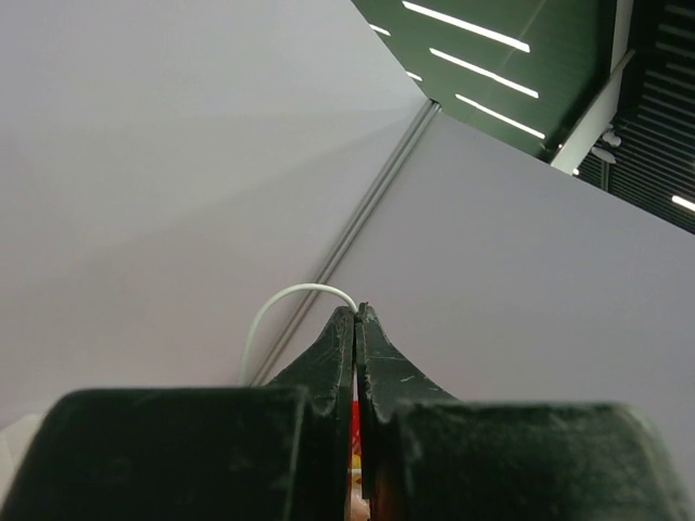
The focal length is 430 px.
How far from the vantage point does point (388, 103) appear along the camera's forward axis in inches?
37.91

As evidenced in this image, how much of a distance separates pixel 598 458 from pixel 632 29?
303.3 centimetres

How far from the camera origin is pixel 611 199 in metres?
0.853

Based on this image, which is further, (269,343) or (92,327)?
(269,343)

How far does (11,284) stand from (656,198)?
15.455ft

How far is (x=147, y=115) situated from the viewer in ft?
1.931

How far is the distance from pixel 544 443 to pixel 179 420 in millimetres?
28

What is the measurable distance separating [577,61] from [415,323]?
1944 millimetres

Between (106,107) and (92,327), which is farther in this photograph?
(92,327)

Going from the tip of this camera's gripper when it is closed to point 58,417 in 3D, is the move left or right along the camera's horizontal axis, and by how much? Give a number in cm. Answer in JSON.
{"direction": "left", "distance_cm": 2.5}

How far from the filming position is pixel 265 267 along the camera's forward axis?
969 millimetres

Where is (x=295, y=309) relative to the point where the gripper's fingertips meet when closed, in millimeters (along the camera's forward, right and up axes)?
(1013, -157, -114)

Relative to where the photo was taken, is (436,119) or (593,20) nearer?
(436,119)

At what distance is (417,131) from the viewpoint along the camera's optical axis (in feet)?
3.466

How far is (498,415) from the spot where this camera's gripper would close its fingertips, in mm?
117

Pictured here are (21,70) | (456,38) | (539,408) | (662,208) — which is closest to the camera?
(539,408)

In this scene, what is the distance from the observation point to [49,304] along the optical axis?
63.4 centimetres

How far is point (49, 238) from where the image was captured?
0.581 meters

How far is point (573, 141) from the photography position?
2.707 m

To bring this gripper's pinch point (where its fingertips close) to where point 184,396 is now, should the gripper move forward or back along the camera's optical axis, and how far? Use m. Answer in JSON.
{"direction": "back", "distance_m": 0.115}

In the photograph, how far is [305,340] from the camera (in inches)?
45.61

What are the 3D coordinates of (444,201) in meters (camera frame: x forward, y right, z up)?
(1.019, 0.220, 0.144)

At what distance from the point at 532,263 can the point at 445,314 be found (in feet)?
0.723

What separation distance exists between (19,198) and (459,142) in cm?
86.4

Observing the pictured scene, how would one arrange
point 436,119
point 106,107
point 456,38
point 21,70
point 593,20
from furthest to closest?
point 593,20 > point 456,38 > point 436,119 > point 106,107 > point 21,70

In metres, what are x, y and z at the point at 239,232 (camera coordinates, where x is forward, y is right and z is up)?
(0.847, -0.227, 0.057)

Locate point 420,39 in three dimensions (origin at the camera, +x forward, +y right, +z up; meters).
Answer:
(1.845, 0.296, 0.971)
